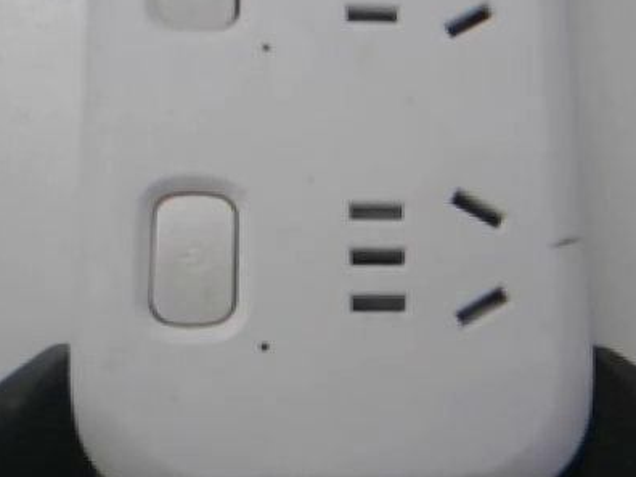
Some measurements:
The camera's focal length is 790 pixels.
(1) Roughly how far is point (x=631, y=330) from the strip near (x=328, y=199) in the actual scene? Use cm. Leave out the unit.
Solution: 7
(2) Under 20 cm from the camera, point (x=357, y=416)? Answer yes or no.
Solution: Yes
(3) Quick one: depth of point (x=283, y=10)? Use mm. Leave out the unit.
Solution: 106
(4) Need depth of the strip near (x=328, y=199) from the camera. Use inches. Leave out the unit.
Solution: 4
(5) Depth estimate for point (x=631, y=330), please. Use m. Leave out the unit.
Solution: 0.14
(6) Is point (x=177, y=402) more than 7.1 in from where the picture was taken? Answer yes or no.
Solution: No
